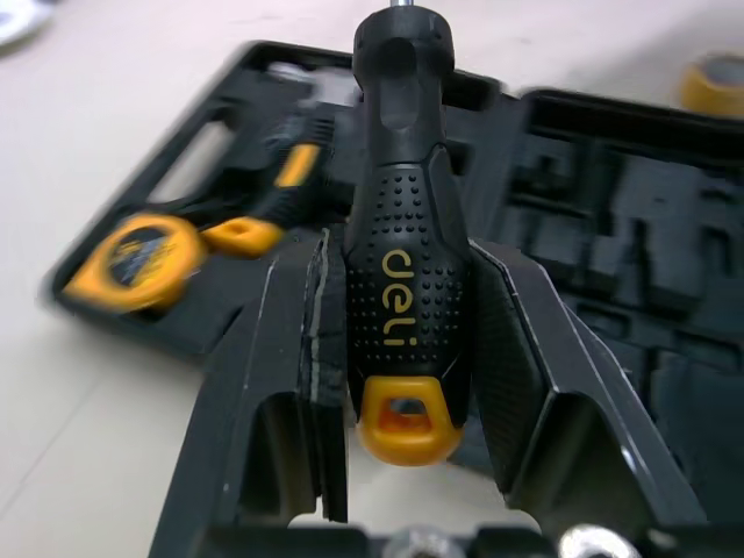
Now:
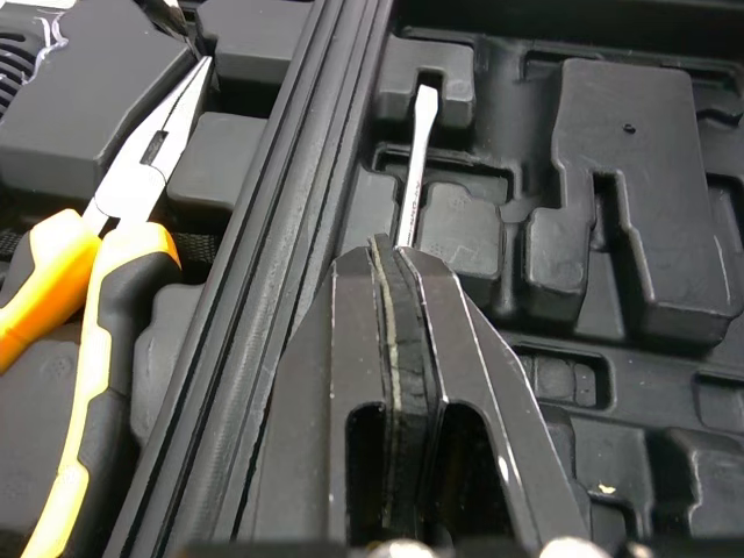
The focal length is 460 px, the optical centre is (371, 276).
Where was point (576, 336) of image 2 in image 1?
[613, 301]
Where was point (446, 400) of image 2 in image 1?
moved
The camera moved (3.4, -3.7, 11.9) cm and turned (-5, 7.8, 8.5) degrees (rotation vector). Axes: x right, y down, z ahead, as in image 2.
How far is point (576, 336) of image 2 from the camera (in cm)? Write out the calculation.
Same point in image 1: (613, 301)
Lens distortion: small
Without the rotation = (613, 301) rotated by (5, -7.8, -8.5) degrees = (537, 231)
Parallax in y = 231 - 336 = -105 px
Pixels from centre = 231 - 276 = -45 px
Depth = (focal length * move down - pixels from centre * move ahead) / parallax = (460 * (-3.7) - (-45) * 11.9) / (-105) = (-1702 - (-535.5)) / (-105) = -1166.5 / (-105) = 11.1 cm
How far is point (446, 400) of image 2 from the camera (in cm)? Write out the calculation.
Same point in image 1: it moved, so can't triangulate
Depth ~ 5.6 cm
